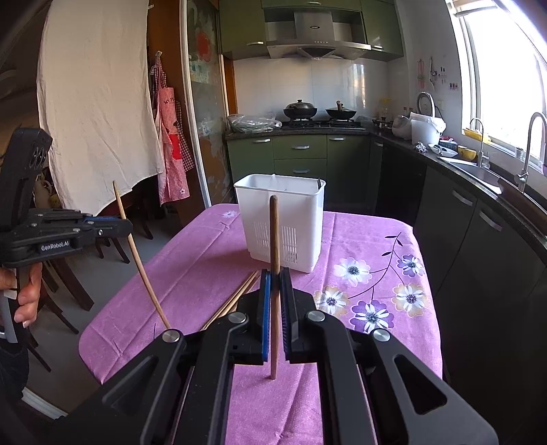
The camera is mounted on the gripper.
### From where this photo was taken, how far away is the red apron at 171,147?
Around 1156 millimeters

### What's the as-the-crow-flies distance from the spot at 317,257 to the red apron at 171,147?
Around 1190 millimeters

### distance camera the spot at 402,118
Around 1188 millimeters

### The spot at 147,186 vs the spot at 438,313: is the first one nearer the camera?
No

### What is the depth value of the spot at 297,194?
Around 295 millimeters

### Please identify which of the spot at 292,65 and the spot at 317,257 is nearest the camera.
The spot at 317,257

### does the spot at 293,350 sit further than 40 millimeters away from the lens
Yes

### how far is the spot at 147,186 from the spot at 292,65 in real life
Around 2026 millimeters

